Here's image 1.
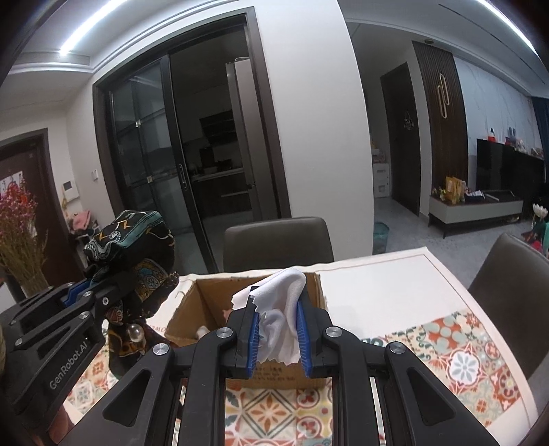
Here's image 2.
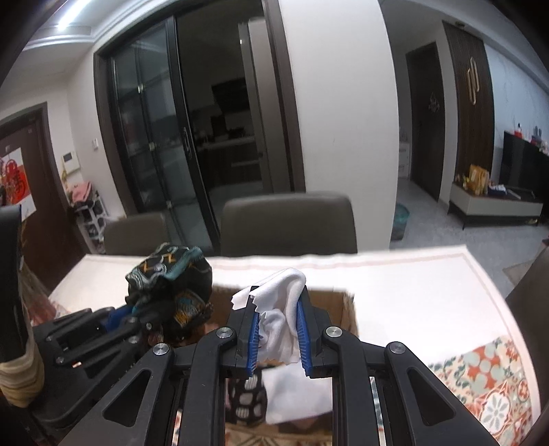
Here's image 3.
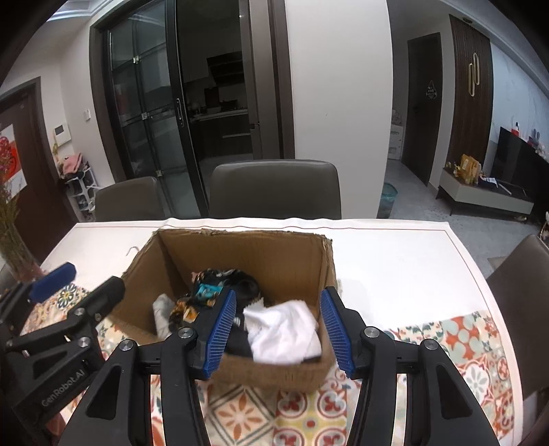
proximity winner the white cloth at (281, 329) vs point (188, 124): The white cloth at (281, 329)
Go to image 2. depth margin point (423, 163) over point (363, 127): 1.39 metres
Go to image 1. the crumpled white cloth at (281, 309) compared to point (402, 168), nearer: The crumpled white cloth at (281, 309)
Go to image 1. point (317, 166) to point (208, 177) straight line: 2.49 metres
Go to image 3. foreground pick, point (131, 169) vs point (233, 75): Point (131, 169)
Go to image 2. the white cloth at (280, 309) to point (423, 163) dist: 3.28 metres
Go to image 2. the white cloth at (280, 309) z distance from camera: 0.11 metres
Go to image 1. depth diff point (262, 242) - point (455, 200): -0.96 metres
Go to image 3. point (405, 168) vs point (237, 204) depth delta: 2.11 metres
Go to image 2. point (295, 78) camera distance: 0.91 metres
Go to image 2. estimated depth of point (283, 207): 0.55 metres
